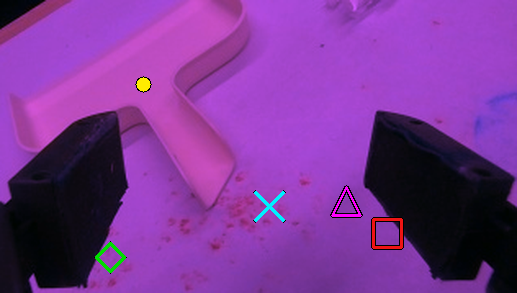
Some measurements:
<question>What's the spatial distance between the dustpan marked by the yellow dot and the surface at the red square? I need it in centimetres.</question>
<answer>18.3 cm</answer>
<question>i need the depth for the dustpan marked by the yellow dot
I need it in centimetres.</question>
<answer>24.5 cm</answer>
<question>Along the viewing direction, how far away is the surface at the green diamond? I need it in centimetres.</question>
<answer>17.0 cm</answer>
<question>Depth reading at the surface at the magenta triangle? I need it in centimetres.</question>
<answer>16.1 cm</answer>
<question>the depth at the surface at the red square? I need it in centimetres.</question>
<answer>14.9 cm</answer>
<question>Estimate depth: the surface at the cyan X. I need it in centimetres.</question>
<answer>16.8 cm</answer>
